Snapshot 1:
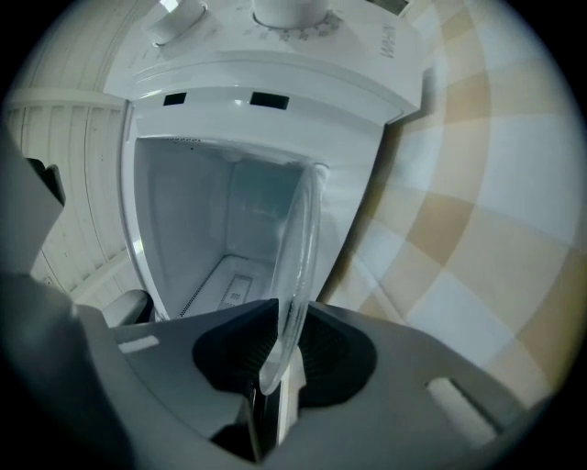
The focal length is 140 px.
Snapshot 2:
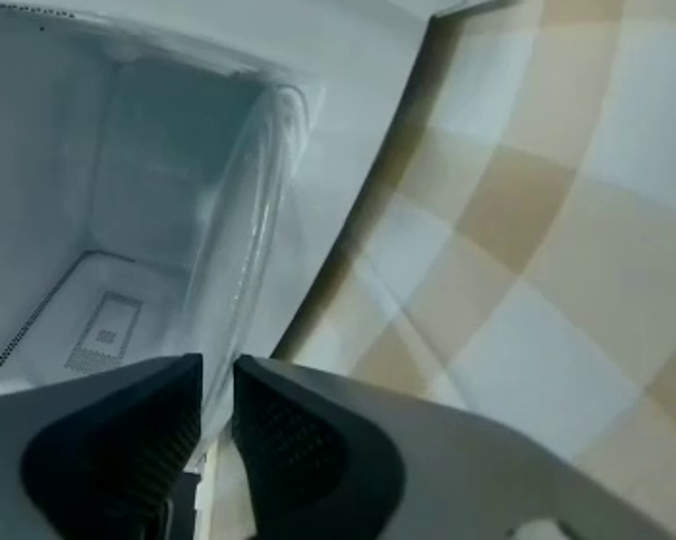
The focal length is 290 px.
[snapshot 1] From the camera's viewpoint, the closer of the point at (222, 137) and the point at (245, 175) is the point at (222, 137).
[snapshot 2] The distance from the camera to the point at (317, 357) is 168mm.
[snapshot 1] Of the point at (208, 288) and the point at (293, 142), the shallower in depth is the point at (293, 142).
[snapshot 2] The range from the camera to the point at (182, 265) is 382mm.
